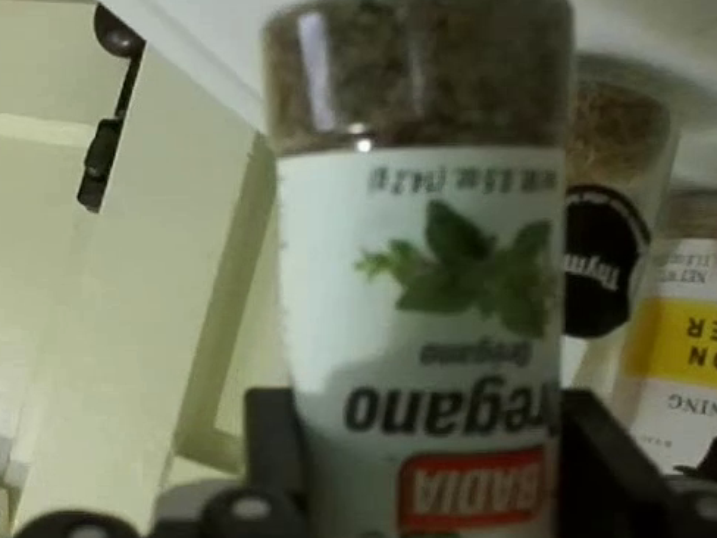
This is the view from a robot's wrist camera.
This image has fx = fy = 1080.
Would you say the surface at (216, 319) or the surface at (329, 450) is farther from the camera?
the surface at (216, 319)
Distance of the surface at (442, 38) relative to the surface at (329, 450)?
about 5.5 centimetres
I need to know: is the surface at (442, 38) nearer the camera than the surface at (146, 393) is? Write 1 for yes and 0 for no.
1
